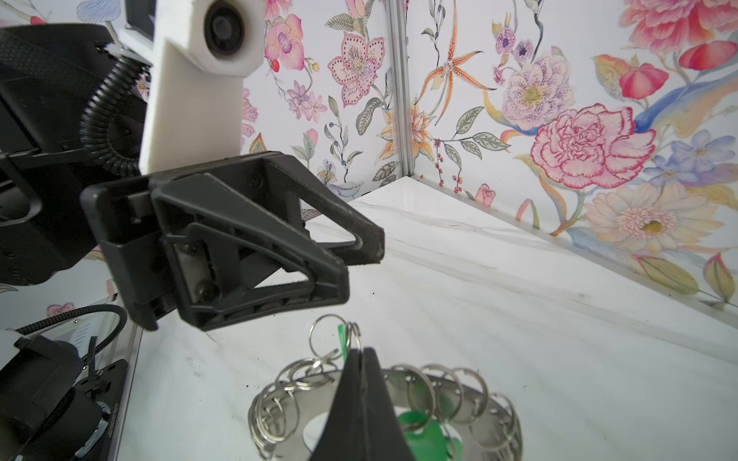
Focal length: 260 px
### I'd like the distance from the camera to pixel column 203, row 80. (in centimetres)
11.7 cm

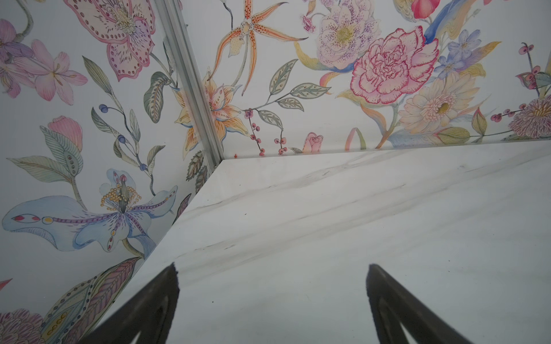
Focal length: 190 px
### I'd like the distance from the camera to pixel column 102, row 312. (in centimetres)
27.9 cm

